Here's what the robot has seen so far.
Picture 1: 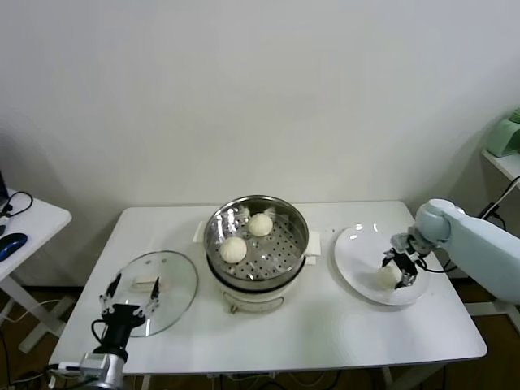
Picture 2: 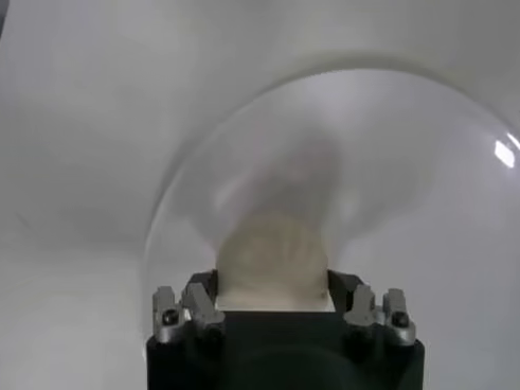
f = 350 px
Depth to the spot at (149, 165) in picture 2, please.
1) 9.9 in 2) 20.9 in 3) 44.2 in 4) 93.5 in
1
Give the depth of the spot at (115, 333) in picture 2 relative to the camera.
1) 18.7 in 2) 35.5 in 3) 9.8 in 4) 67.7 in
3
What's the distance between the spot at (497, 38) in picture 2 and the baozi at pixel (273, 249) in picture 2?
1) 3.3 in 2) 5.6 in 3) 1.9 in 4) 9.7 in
4
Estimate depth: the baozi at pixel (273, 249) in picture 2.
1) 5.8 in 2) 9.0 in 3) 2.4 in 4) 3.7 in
2
